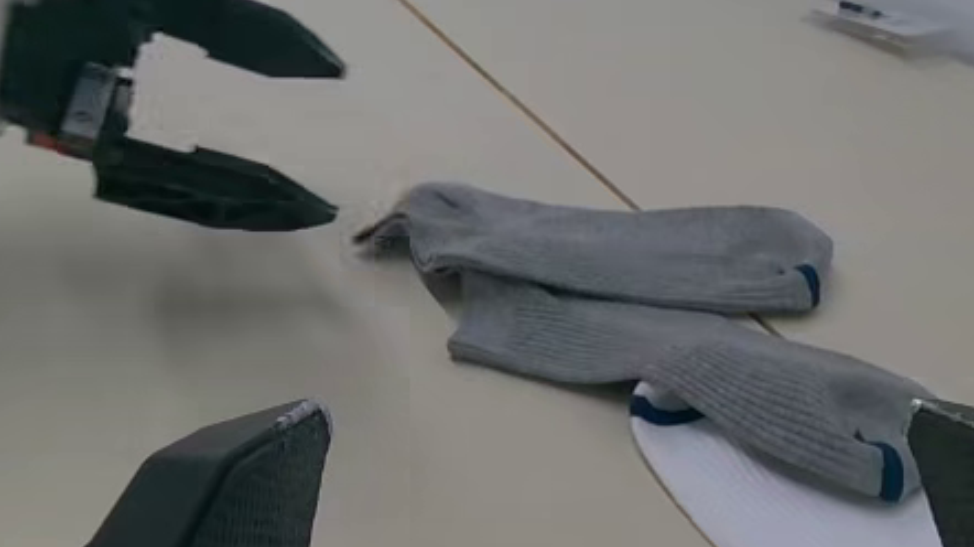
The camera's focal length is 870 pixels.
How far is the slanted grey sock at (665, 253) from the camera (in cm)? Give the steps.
Real size ~ 19.8 cm
Opposite edges: (365, 231), (828, 266)
Size in pixels = sqrt((828 - 365)**2 + (266 - 231)**2) = 464 px
Distance = focal length * real size / size in pixels = 870 * 19.8 / 464 = 37.1 cm
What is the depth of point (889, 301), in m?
0.38
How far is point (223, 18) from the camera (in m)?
0.31
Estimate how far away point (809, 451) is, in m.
0.28
